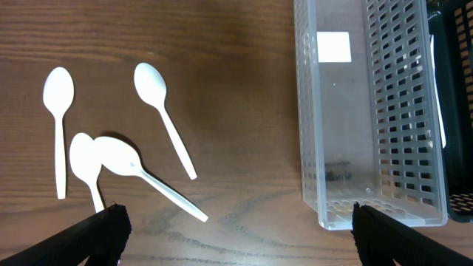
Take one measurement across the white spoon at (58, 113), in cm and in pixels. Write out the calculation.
Actual size ~ 16.7 cm
Edge pixels: (58, 67), (58, 197)
Size in the image = 197 - 67 = 130 px
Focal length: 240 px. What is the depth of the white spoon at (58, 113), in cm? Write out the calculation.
Depth = focal length * actual size / size in the image = 240 * 16.7 / 130 = 30.8 cm
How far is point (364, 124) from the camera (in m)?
0.329
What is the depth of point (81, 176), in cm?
29.7
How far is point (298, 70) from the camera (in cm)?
32.3
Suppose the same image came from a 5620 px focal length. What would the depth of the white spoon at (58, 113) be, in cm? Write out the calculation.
Depth = focal length * actual size / size in the image = 5620 * 16.7 / 130 = 722.0 cm
